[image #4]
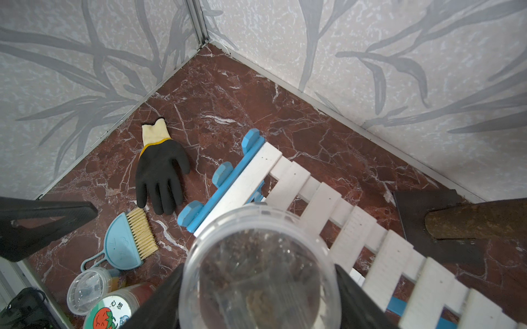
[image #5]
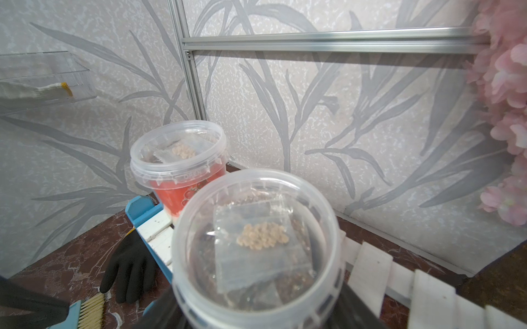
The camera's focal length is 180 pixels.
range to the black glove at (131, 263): 40.8 centimetres
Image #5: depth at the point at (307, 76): 43.7 centimetres
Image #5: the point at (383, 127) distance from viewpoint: 38.6 centimetres
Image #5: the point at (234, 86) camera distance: 58.5 centimetres
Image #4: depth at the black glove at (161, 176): 43.6 centimetres
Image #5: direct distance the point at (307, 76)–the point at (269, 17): 15.4 centimetres
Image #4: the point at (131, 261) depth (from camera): 39.7 centimetres
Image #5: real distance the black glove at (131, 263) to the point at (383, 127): 60.7 centimetres
